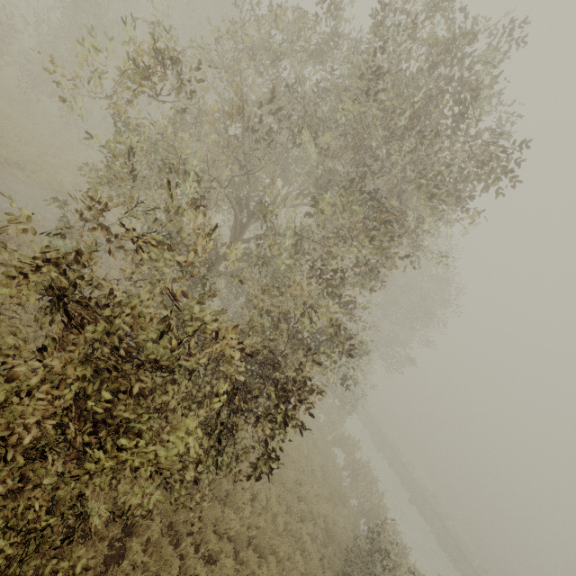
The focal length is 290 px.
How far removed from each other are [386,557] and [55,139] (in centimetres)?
2456

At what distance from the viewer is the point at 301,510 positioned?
39.0ft

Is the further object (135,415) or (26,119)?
(26,119)

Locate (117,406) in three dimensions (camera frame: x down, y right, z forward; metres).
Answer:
(1.29, -1.86, 3.14)

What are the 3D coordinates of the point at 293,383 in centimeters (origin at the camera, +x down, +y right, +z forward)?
(163, 10, 490)

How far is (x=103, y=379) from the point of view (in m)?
3.21

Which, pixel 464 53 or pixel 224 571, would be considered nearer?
pixel 464 53

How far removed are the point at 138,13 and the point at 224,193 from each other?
19901mm

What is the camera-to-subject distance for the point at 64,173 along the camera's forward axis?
537 inches

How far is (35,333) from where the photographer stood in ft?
25.4

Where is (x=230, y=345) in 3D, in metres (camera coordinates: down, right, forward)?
(0.73, -0.73, 3.69)

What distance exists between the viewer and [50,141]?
15047 millimetres

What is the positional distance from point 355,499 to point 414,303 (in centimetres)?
1370

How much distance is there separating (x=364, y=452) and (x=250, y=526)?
24.7 m

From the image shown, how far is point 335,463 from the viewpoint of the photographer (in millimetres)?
19297

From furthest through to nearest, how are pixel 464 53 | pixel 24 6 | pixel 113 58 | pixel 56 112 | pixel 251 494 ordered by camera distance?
pixel 24 6 > pixel 56 112 > pixel 113 58 > pixel 251 494 > pixel 464 53

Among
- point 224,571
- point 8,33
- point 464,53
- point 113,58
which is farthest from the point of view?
point 113,58

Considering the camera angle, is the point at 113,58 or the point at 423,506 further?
the point at 423,506

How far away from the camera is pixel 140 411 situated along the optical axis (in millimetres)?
3328
